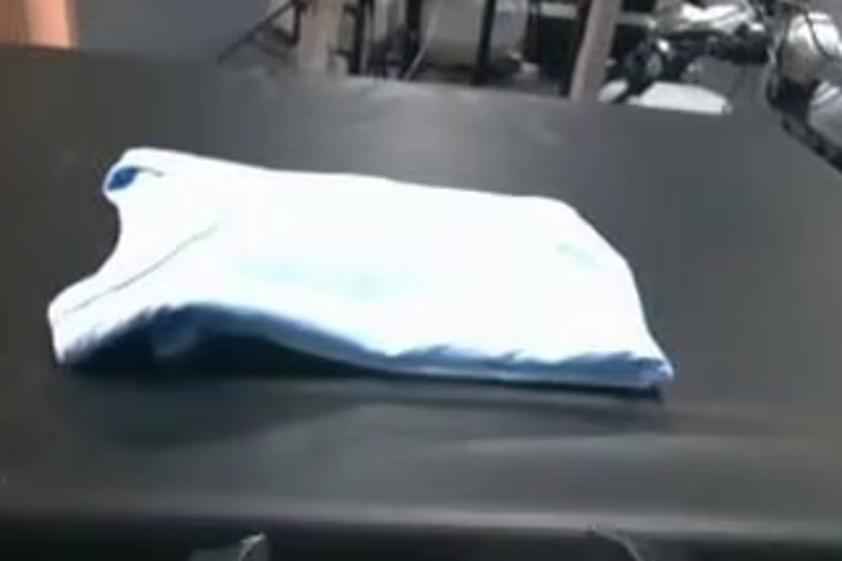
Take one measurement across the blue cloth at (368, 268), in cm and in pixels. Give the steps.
Physical span ≈ 27.1 cm
Edges: (111, 256), (632, 281)
Apparent span = √((632 - 111)² + (281 - 256)²) = 522 px
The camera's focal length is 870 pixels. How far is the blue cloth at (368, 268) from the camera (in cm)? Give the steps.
Distance = focal length × physical span / apparent span = 870 × 27.1 / 522 = 45.2 cm
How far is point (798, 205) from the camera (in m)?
0.653
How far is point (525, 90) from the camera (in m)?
3.667
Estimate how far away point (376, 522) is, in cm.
32.8
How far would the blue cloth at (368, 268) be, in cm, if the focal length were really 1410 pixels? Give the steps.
Distance = focal length × physical span / apparent span = 1410 × 27.1 / 522 = 73.2 cm
